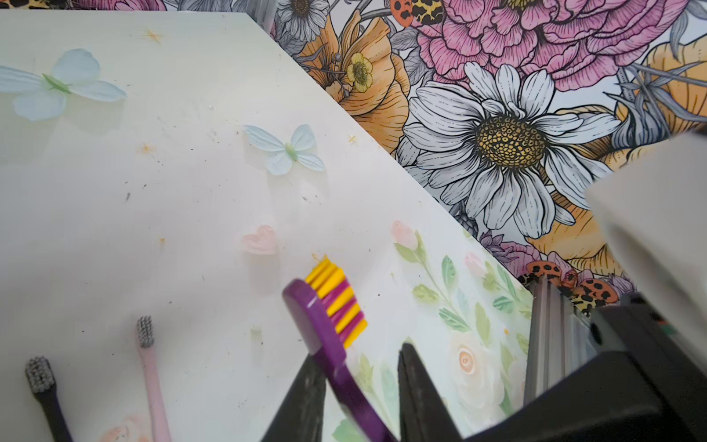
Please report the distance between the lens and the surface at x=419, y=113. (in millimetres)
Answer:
521 mm.
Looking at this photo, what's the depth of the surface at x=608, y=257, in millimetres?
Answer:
468 mm.
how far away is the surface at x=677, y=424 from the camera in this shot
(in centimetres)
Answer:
8.1 cm.
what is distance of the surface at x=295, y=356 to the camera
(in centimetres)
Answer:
27.4 cm.
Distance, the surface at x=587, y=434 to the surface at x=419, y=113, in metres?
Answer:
0.497 m.
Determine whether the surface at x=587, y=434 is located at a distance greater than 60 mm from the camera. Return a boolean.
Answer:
True
